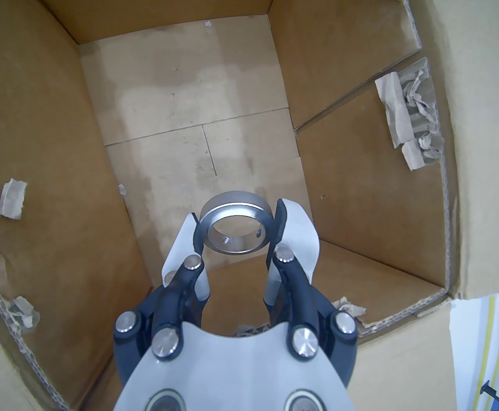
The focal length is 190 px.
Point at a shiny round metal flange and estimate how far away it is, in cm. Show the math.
Position in the image: (231, 203)
Endpoints: (199, 222), (273, 222)
Span in pixels = 273 - 199 = 74 px
Physical span ≈ 4.3 cm
Depth = focal length · physical span / span in pixels = 190 · 4.3 / 74 = 11.0 cm
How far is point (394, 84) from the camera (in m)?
0.102
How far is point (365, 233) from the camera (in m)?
0.165
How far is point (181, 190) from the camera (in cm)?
22.4
